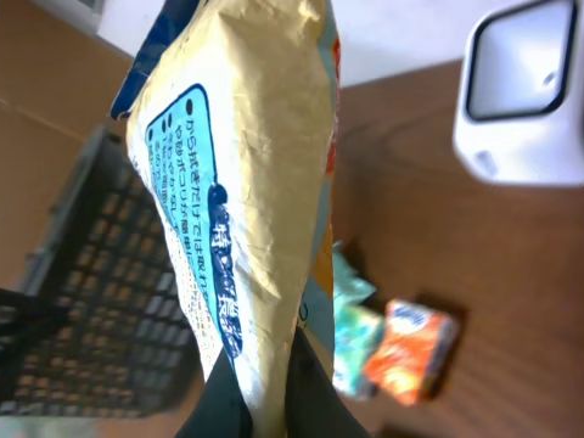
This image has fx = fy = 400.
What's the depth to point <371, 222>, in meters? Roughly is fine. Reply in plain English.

The estimated depth of point <371, 222> from the camera is 0.45 meters.

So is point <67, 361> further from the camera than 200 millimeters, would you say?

Yes

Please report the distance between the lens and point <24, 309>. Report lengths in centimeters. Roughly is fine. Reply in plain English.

In this image, the depth of point <24, 309> is roughly 31 centimeters.

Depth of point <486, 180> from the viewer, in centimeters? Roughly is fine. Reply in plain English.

From the viewpoint of this photo, point <486, 180> is 37 centimeters away.

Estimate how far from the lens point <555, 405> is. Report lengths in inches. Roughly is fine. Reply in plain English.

The distance between the lens and point <555, 405> is 10 inches.

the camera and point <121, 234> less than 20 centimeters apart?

No

